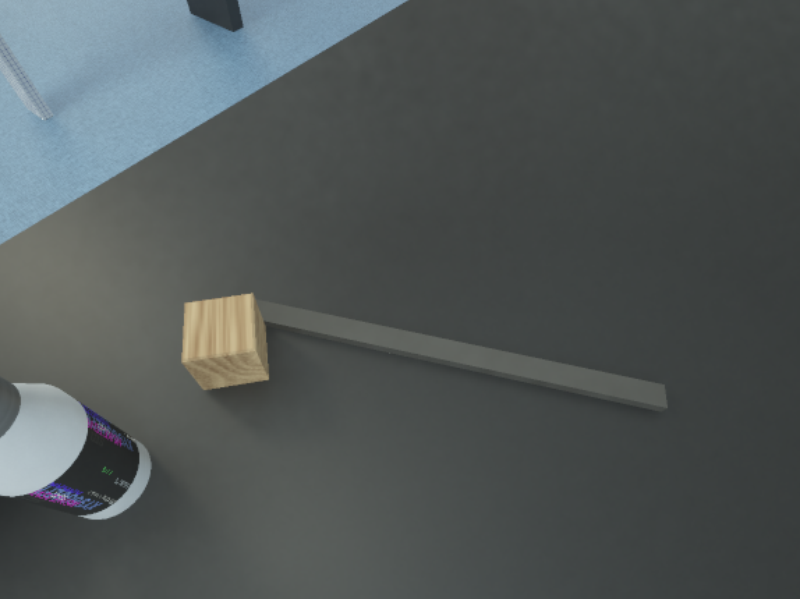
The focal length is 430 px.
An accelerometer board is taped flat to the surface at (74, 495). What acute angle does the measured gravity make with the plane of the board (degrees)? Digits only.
0
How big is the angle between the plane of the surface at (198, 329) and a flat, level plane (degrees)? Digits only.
0
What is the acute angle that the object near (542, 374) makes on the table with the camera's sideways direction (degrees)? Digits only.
11
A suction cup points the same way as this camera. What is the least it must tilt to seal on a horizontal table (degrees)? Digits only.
36
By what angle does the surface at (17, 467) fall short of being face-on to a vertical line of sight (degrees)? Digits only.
67
